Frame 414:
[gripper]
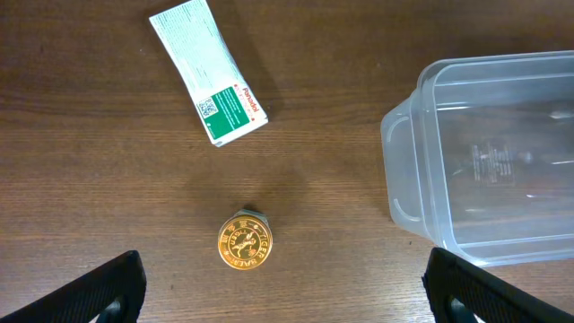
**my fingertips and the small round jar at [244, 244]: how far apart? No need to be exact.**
12 cm

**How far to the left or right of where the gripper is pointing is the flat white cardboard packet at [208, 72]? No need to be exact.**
7 cm to the left

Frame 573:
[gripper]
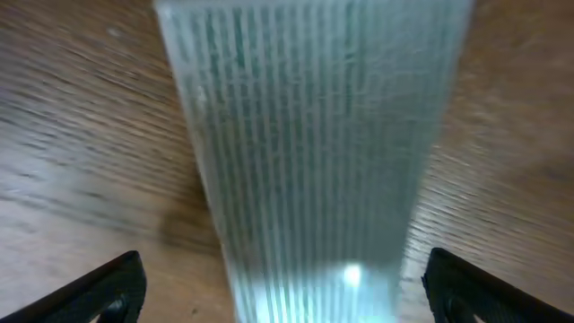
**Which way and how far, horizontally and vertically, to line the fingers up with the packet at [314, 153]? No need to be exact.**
1 cm to the right and 4 cm up

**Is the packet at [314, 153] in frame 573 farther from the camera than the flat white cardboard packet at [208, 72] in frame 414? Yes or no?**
No

